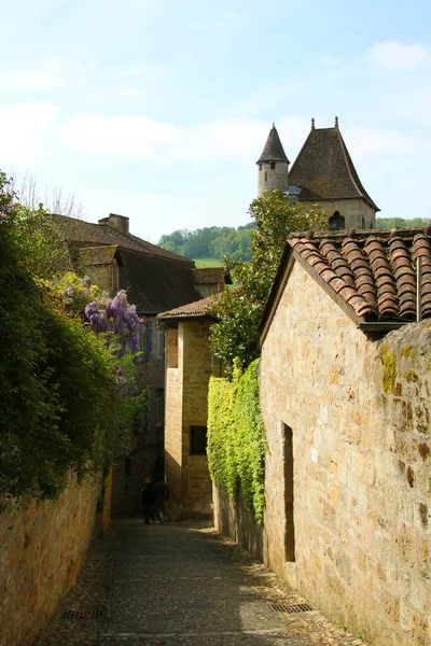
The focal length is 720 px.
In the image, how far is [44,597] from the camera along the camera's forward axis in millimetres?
7559

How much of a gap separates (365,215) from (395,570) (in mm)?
45667

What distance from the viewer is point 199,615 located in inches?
330

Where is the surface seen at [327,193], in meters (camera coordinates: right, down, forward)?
(7.51, -8.75, 48.59)

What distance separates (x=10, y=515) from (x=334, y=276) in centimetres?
388

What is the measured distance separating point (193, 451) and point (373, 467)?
17.9m

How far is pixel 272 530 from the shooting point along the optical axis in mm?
11500

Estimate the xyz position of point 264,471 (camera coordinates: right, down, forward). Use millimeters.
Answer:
(832, 2514, 12242)

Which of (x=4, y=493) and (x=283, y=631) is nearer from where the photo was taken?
(x=4, y=493)

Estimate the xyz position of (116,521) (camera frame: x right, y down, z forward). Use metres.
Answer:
(-3.19, 6.44, 23.36)

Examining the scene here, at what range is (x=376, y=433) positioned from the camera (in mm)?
6066

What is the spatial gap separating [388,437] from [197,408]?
17983mm

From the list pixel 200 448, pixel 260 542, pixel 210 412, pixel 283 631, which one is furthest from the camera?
pixel 200 448

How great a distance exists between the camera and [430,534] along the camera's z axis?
479 cm

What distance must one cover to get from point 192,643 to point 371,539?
2258 mm

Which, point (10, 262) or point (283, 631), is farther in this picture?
point (283, 631)

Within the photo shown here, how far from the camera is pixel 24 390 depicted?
5648 mm

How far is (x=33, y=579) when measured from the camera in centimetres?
707

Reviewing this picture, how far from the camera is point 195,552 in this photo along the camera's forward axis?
13.9 meters

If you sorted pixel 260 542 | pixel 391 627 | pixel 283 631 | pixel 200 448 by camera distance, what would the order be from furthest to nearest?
pixel 200 448, pixel 260 542, pixel 283 631, pixel 391 627

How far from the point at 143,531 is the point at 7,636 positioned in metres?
12.7

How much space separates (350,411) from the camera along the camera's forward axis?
685 cm

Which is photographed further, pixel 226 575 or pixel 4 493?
pixel 226 575
